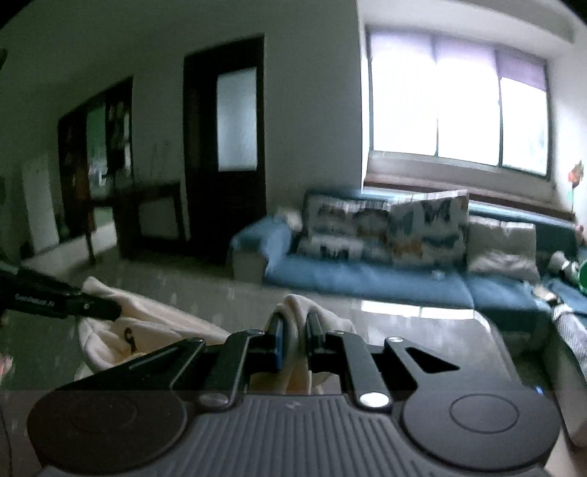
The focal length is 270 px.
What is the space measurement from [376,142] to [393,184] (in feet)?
2.180

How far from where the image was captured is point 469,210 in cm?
162.2

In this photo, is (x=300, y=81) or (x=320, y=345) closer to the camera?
(x=320, y=345)

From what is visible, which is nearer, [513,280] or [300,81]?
[513,280]

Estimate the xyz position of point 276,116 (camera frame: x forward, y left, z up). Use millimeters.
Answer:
(1968, 152, 1106)

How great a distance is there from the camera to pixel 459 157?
2.191 m

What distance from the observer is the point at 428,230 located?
1.631m

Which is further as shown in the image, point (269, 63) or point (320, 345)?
point (269, 63)

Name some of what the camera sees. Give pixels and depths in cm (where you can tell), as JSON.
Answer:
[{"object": "dark door", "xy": [228, 147], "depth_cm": 259.4}, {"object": "blue sofa", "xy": [367, 279], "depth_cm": 144.6}, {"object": "bright window", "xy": [455, 110]}, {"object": "garment", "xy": [154, 327]}]

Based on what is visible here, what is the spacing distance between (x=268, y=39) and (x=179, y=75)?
979 millimetres

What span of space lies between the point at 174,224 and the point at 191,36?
6.556 ft

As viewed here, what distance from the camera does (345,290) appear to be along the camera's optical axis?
4.427ft

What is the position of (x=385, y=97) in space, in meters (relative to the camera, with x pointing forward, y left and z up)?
(2.239, -0.880, 1.542)

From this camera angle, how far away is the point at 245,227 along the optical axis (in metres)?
2.521

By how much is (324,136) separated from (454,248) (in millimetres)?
1240

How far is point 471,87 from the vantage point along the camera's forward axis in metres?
1.855

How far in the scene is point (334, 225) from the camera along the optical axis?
5.998 feet

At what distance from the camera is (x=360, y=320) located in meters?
0.560
